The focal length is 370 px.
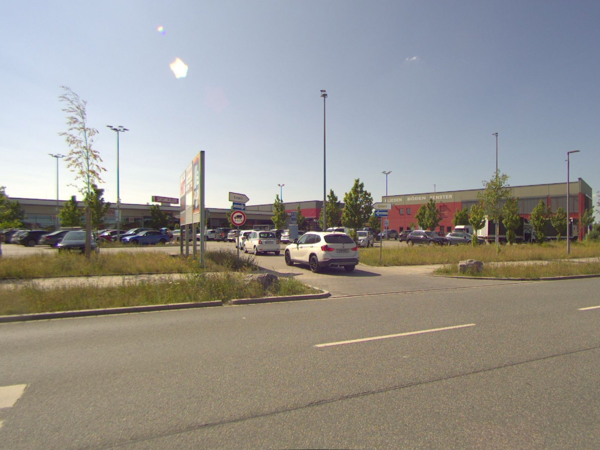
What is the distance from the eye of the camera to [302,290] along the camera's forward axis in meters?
9.52

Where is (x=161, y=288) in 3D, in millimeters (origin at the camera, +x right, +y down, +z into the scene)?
(-3323, 1471, 9109)

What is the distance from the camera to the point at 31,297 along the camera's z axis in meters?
7.81

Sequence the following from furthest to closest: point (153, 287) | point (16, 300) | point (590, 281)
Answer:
point (590, 281)
point (153, 287)
point (16, 300)

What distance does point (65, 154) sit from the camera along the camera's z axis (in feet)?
45.9

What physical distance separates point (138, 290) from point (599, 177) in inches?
1629

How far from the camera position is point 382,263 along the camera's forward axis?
17013mm

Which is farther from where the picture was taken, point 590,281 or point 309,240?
point 309,240

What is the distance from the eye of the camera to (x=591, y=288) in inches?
390

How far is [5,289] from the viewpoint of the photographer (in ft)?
28.1

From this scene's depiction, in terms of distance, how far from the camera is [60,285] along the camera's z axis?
9156mm

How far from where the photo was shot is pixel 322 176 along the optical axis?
82.5ft

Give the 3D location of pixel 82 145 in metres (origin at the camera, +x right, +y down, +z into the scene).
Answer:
(-8.07, -2.85, 14.24)

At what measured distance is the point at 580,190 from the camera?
70.5 m

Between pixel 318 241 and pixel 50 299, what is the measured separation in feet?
28.0

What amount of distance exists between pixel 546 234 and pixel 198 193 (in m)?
51.5

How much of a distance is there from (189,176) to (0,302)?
1102cm

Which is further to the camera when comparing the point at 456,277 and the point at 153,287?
the point at 456,277

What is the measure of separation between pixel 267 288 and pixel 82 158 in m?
9.65

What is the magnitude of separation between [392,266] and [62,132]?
13729 mm

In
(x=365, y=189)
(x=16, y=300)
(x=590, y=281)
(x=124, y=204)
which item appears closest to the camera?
(x=16, y=300)

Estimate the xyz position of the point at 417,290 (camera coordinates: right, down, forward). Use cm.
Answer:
(320, 172, 990)
